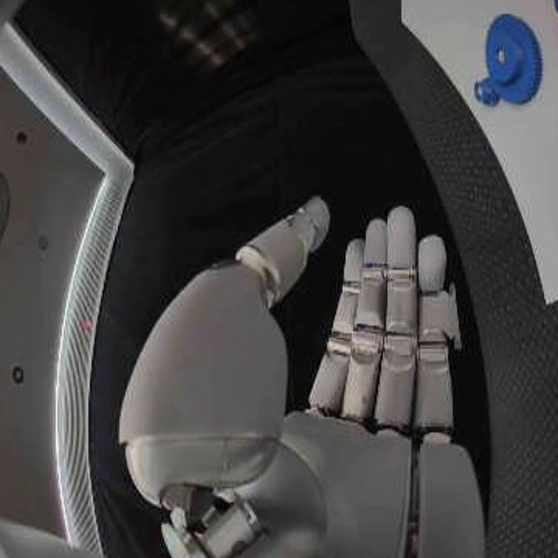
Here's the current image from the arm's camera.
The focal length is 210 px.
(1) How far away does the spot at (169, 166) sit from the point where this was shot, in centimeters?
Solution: 125.2 centimeters or so.
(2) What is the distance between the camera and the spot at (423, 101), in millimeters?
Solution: 241 millimeters.
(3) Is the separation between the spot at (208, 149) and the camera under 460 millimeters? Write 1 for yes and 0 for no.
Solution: 0
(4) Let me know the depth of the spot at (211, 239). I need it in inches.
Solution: Depth: 33.9 inches.
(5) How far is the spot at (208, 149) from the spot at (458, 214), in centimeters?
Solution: About 122.4 centimeters, straight-line.
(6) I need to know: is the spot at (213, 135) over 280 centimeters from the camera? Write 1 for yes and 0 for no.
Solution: 0
